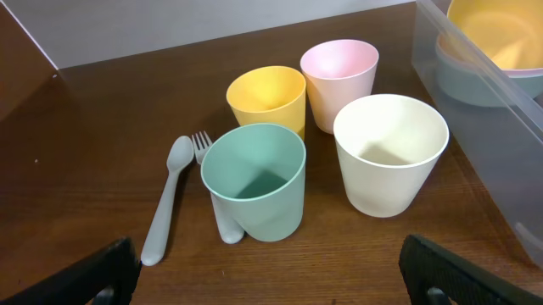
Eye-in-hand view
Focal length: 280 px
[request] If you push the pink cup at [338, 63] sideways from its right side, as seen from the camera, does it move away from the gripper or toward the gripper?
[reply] Toward the gripper
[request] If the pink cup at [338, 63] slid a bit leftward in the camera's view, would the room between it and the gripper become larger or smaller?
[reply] Smaller
